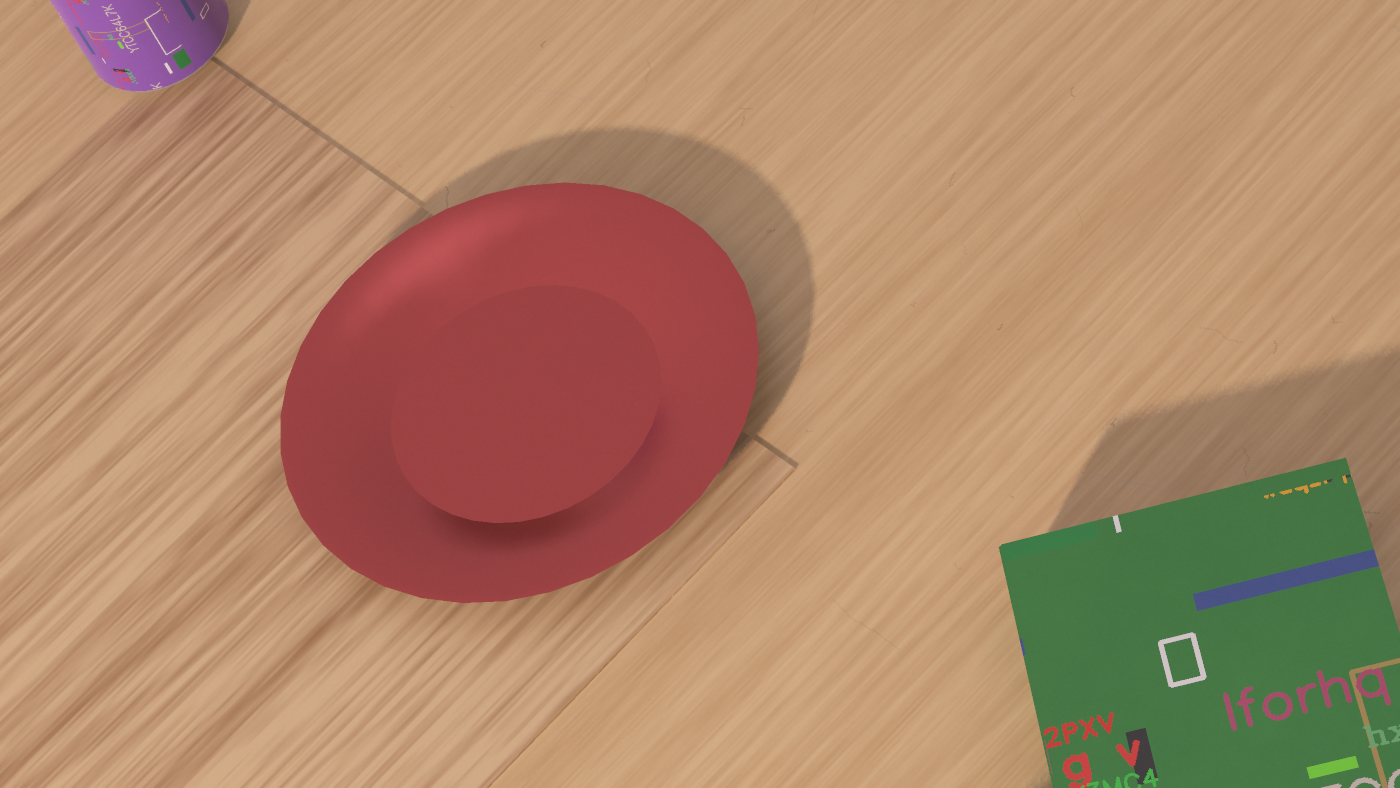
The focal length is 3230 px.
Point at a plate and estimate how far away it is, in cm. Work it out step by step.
Location: (519, 392)
Edges: (299, 510), (739, 275)
Size in the image = √((739 − 299)² + (510 − 275)²) = 499 px
Physical size ≈ 19.5 cm
Depth = focal length × physical size / size in the image = 3230 × 19.5 / 499 = 126.2 cm
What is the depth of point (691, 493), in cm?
121.7
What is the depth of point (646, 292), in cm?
128.5
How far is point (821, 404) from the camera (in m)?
1.246
